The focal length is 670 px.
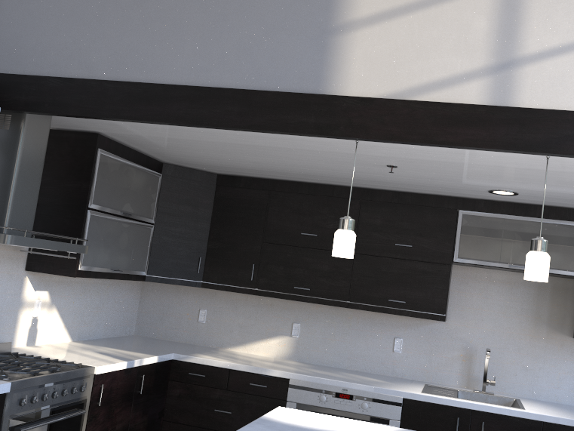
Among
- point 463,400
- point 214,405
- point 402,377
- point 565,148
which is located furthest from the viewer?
point 402,377

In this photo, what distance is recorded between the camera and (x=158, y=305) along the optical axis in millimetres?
5707

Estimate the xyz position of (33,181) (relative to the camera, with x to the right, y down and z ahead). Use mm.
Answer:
(-1404, -189, 3782)

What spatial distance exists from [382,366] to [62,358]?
2.37 meters

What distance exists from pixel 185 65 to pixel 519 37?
62.2 inches

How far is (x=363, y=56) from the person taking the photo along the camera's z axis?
3.08 meters

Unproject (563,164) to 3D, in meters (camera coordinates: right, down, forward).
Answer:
(1.40, -0.26, 3.32)

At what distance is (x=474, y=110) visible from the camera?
289 centimetres

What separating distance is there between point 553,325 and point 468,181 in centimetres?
149

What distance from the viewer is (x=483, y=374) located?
16.3 ft

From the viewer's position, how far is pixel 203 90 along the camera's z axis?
324cm

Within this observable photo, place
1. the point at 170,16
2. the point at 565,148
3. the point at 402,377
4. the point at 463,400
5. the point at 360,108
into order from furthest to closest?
the point at 402,377 → the point at 463,400 → the point at 170,16 → the point at 360,108 → the point at 565,148

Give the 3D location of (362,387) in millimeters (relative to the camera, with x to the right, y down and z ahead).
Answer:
(513, 1167, 4523)

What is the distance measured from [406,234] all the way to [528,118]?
2159mm

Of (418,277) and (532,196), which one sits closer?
(532,196)

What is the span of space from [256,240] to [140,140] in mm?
1306

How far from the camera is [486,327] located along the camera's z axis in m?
4.99

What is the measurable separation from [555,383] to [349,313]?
5.27 ft

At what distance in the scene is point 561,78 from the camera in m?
2.84

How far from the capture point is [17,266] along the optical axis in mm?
4198

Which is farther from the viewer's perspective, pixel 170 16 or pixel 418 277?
pixel 418 277

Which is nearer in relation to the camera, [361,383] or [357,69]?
[357,69]

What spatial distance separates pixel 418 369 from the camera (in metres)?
5.09
